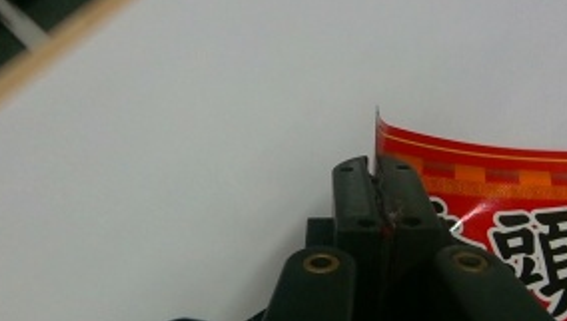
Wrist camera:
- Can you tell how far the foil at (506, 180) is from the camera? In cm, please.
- 14.2 cm.
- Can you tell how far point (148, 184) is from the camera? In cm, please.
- 19.6 cm.
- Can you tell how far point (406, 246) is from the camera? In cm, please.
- 7.7 cm.
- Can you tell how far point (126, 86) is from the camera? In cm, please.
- 23.3 cm.
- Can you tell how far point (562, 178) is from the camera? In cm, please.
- 13.9 cm.
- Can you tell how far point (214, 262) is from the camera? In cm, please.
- 16.8 cm.
